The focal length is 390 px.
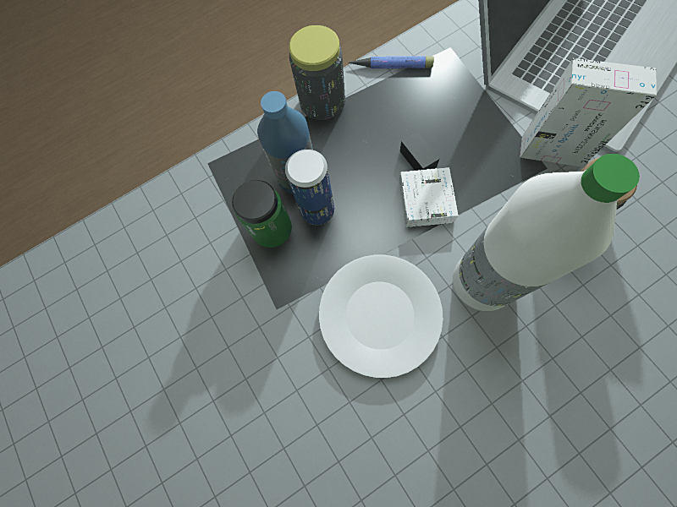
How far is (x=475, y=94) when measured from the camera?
0.659m

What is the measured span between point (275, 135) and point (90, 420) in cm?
46.2

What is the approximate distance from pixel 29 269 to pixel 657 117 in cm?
102.1

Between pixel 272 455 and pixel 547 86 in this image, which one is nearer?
pixel 272 455

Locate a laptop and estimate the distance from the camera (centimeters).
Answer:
(567, 32), 67.1 centimeters

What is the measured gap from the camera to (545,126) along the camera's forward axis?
1.771 ft

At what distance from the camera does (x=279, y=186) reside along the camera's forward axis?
2.066ft

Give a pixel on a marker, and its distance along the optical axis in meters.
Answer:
[397, 62], 0.670 meters

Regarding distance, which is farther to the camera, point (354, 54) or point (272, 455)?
point (354, 54)

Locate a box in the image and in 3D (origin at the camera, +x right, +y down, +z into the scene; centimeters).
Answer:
(587, 111), at (31.6, -18.1, 49.7)

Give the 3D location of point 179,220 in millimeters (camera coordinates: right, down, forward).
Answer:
(-252, -52, 623)

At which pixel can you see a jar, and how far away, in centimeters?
(317, 71), 55.8 centimeters

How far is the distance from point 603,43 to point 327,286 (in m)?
0.621

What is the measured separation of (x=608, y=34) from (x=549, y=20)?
0.323ft

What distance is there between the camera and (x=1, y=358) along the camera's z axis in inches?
22.55

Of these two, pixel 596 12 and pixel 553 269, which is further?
pixel 596 12

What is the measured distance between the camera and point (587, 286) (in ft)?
1.809

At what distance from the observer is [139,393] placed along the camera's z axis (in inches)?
21.48

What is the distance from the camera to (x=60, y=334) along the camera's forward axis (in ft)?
1.898

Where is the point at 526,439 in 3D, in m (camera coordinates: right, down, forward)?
(0.239, 0.237, 0.498)

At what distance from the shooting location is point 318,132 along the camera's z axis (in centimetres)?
65.6
